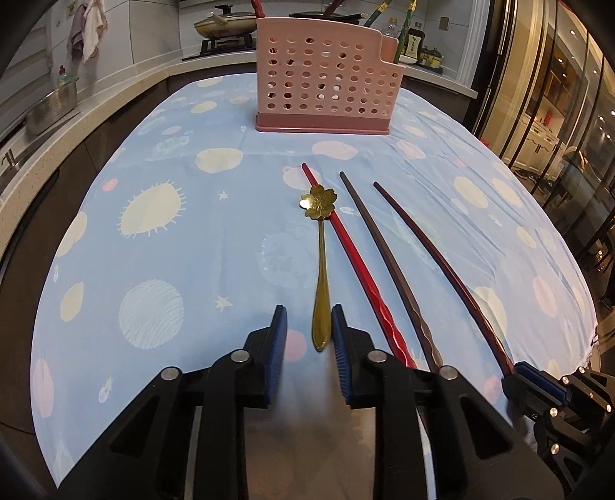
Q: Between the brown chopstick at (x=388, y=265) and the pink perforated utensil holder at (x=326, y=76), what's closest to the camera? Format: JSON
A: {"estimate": "brown chopstick"}
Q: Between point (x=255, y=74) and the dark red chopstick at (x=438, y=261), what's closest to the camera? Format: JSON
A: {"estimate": "dark red chopstick at (x=438, y=261)"}
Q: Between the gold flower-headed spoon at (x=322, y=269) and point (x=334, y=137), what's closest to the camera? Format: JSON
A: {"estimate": "gold flower-headed spoon at (x=322, y=269)"}
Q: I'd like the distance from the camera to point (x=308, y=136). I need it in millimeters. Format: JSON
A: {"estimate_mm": 257}
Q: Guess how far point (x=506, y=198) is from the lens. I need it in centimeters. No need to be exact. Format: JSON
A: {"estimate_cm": 24}
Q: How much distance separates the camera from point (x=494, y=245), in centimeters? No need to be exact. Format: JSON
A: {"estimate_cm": 18}
